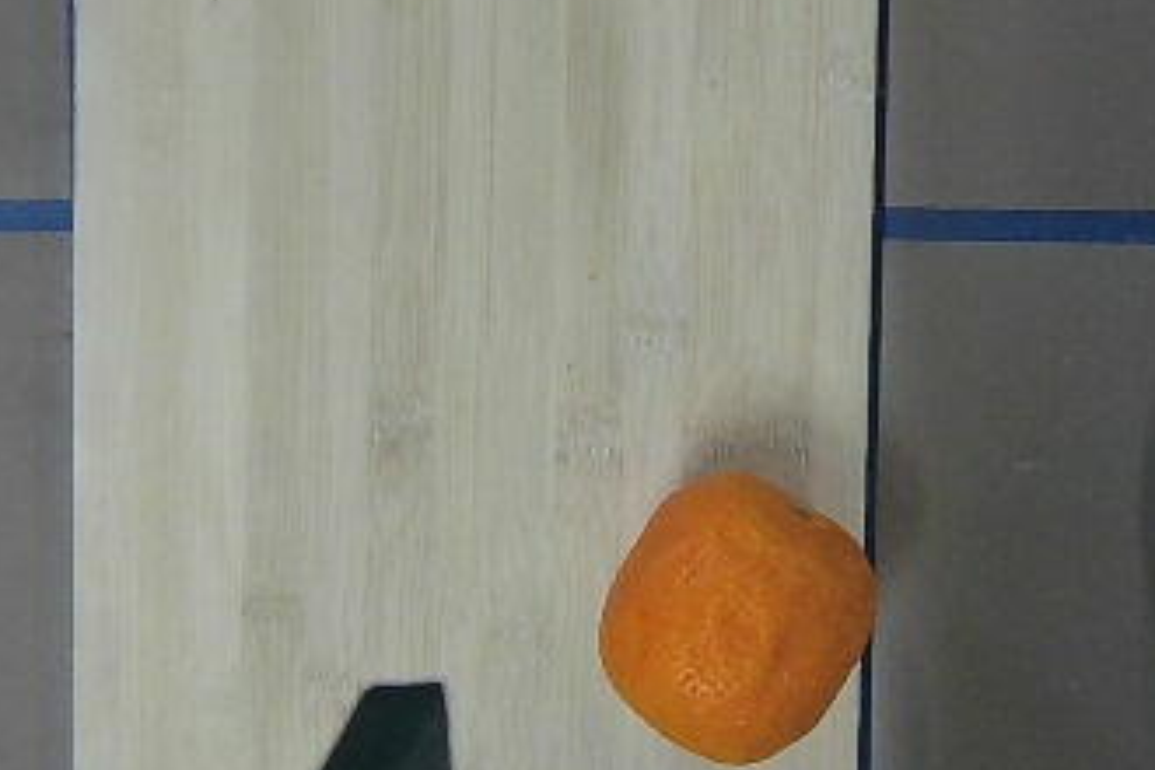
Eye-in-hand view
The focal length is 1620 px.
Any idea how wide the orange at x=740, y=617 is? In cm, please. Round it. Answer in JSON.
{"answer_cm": 7}
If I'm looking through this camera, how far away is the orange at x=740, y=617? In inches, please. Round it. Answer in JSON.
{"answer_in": 17}
